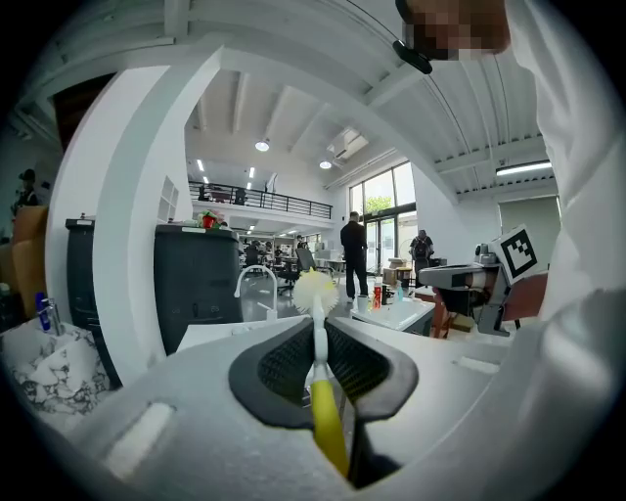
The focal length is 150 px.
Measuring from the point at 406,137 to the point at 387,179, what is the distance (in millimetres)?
4138

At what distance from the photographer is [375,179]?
560.8 cm

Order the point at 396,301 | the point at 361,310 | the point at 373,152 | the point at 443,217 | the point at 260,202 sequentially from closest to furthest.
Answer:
the point at 361,310
the point at 396,301
the point at 443,217
the point at 373,152
the point at 260,202

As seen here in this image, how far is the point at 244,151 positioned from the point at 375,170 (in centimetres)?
515.0

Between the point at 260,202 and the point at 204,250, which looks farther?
the point at 260,202

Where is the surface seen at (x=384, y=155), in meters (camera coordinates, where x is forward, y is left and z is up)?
(4.376, -2.380, 3.176)

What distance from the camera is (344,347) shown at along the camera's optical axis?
7.8cm

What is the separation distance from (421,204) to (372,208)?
85.20 inches

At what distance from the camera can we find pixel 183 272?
659mm

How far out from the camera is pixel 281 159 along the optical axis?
18.765 ft

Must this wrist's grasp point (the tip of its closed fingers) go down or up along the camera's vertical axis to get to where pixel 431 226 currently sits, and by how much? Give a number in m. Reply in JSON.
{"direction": "up", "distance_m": 0.634}

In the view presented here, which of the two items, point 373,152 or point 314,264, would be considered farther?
point 373,152

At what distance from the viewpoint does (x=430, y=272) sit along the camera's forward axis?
20.2 cm

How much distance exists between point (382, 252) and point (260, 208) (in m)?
5.092

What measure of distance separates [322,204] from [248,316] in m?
6.122

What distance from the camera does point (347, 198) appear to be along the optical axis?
6.579 meters

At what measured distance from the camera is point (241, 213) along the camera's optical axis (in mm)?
5277

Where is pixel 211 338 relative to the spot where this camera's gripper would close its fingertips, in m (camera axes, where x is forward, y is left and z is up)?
(0.448, 0.505, -0.383)

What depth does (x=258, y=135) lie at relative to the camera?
4739 millimetres

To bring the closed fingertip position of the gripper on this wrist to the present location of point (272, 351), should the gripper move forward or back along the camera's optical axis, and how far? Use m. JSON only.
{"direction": "back", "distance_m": 0.048}

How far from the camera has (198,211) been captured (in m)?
4.418

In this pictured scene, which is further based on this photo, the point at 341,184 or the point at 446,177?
the point at 341,184

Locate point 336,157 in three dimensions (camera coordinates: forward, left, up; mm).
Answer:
(4888, -766, 3274)

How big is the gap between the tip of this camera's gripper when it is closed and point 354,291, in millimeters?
2704

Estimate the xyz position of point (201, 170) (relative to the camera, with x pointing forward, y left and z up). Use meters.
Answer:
(4.596, 4.461, 2.992)

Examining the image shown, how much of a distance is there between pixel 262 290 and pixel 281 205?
4.046 m

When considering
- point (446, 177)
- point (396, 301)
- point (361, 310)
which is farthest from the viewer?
point (446, 177)
